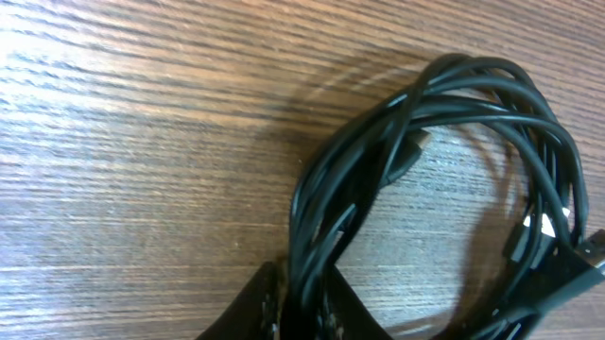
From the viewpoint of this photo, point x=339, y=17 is 9.6 cm away.
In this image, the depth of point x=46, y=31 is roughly 7.6 cm.
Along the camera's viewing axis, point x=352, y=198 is 8.8 cm out.
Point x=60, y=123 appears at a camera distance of 8.0 cm.
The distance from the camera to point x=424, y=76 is 9.4 cm.
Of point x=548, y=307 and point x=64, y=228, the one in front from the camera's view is point x=64, y=228.
